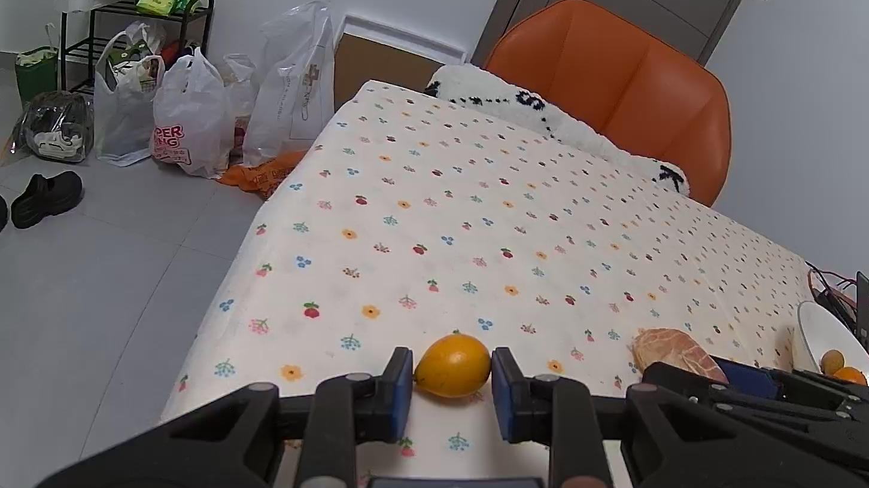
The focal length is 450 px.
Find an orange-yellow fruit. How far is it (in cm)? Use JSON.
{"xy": [452, 366], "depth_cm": 15.4}
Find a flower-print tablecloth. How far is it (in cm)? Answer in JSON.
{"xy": [459, 211], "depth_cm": 27.8}
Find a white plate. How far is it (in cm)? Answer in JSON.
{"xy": [819, 331], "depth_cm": 32.4}
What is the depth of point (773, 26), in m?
1.171
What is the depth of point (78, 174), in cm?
105.8
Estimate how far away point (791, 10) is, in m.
1.080
